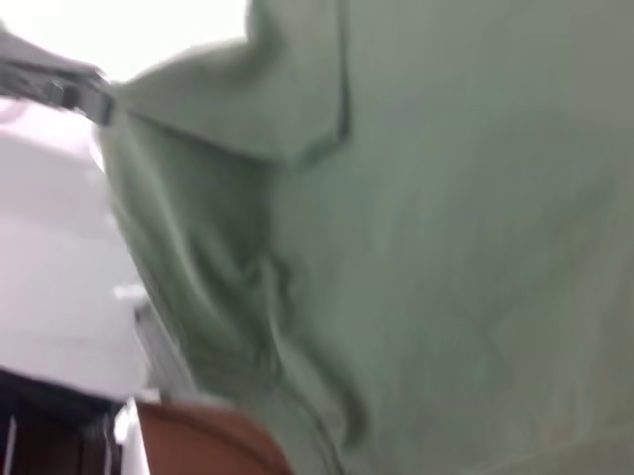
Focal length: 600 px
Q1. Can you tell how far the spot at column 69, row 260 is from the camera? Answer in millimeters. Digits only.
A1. 1920

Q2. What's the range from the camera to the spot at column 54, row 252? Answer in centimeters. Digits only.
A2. 189.8

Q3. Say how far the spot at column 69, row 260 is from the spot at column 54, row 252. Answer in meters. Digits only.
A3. 0.050

